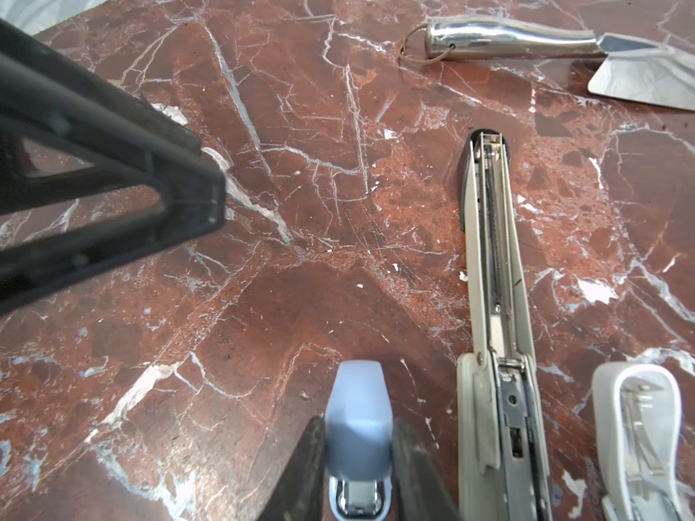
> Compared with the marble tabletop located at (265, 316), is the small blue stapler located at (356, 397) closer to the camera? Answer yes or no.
Yes.
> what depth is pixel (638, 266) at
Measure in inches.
About 7.0 inches.
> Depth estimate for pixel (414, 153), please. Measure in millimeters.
It's about 227 millimeters away.
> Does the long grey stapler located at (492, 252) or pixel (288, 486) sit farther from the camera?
The long grey stapler located at (492, 252) lies farther out.
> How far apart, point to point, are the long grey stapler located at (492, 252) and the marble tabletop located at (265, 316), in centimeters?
13.7 centimeters
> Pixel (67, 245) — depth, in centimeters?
It's roughly 6.4 centimeters from the lens.
